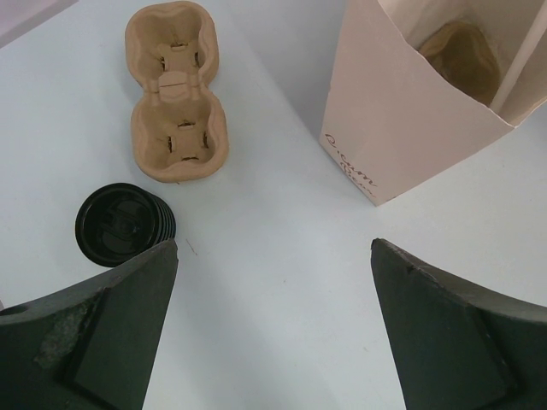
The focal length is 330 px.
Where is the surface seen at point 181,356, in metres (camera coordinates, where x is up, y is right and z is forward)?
(-0.180, -0.114, 0.401)

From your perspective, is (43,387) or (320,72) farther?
(320,72)

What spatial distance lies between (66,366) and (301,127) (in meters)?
0.392

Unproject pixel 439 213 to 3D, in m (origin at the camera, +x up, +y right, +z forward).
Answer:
(-0.008, 0.201, 0.410)

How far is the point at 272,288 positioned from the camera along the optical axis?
407mm

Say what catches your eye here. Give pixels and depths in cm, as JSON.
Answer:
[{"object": "table", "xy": [273, 171], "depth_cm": 42.5}]

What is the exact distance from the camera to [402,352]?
11.4 cm

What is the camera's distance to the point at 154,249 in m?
0.130

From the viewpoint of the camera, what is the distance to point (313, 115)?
432 millimetres

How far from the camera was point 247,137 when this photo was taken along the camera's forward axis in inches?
17.02

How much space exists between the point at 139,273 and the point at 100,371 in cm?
3.2

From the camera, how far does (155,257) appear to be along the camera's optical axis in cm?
12.3

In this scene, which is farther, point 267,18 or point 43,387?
point 267,18

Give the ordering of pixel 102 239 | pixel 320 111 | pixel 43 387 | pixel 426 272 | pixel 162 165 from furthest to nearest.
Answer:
pixel 320 111 > pixel 162 165 > pixel 102 239 > pixel 426 272 > pixel 43 387

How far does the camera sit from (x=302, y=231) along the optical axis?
414 mm

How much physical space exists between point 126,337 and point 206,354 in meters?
0.333

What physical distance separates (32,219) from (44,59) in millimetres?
223

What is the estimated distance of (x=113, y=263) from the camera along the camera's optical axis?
0.338m
